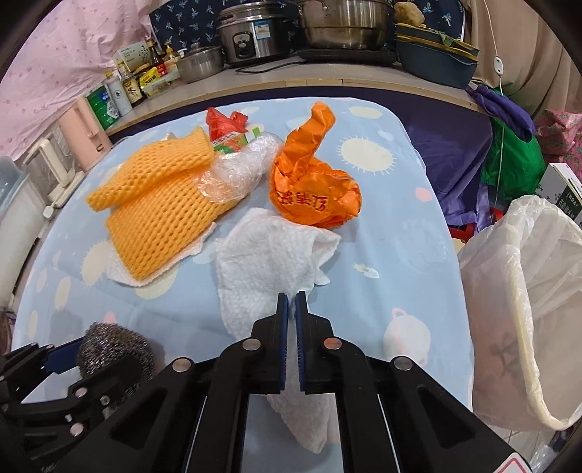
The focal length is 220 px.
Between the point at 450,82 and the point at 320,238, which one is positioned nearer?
the point at 320,238

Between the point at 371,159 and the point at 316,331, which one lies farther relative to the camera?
the point at 371,159

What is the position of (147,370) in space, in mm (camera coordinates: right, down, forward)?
(-95, 83, 109)

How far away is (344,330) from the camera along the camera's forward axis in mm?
132

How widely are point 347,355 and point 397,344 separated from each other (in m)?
0.074

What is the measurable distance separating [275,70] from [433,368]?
2.167ft

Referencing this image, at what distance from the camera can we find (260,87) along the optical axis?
39.0 cm

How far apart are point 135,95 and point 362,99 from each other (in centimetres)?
92.1

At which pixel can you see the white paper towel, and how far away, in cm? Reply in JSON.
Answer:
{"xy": [269, 254], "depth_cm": 13.8}

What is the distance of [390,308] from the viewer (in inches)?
5.36

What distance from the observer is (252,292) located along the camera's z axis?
14.1 centimetres

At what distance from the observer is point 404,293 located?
0.464 ft

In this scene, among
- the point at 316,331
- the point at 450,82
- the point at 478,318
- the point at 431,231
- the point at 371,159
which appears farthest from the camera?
the point at 450,82

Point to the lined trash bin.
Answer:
[524, 302]

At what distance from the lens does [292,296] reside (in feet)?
0.419

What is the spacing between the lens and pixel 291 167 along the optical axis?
14.9 cm

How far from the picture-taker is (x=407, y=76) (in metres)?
0.372

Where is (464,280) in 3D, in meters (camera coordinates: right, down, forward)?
(0.158, 0.033, 0.161)

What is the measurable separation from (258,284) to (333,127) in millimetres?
237
